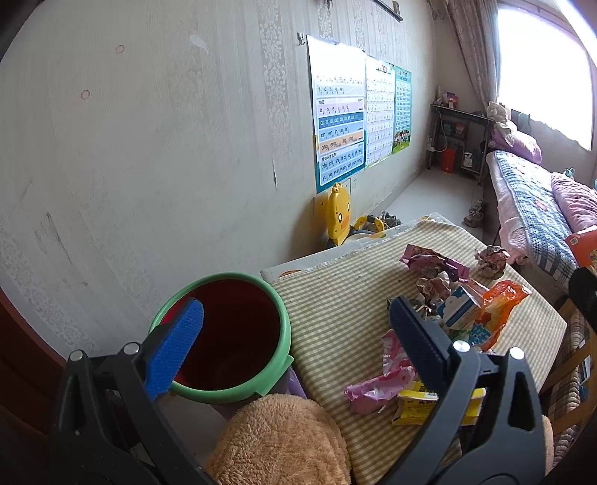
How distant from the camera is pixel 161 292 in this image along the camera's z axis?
20.05 inches

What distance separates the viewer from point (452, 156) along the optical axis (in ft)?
6.42

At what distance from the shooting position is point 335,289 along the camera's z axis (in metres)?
0.41

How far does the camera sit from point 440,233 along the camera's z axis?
51.4cm

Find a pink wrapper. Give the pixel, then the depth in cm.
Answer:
(377, 388), 22.4 cm

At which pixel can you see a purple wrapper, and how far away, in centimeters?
(433,259), 37.1 centimeters

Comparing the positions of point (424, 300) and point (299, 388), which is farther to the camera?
point (424, 300)

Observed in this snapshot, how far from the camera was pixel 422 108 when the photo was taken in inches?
61.40

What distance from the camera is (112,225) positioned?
0.36m

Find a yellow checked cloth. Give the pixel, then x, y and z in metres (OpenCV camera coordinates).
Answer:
(335,309), at (0.067, 0.129, 0.376)

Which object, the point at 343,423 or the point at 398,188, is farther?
the point at 398,188

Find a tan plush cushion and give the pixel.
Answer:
(280,440)

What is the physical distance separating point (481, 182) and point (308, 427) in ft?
8.58

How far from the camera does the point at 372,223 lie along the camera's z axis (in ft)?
3.29

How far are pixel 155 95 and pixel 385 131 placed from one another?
117.1 cm

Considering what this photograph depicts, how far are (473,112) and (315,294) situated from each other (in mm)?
2790

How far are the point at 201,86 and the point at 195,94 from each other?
2.4 centimetres

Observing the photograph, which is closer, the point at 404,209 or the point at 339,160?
the point at 339,160

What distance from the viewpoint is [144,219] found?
0.42 meters

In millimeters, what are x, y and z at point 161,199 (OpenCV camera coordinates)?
(-297, -77, 436)

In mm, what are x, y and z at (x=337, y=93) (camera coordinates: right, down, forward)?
(152, -526, 733)

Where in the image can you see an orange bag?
[500, 302]

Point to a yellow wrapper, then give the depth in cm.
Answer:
[414,406], 19.5 cm
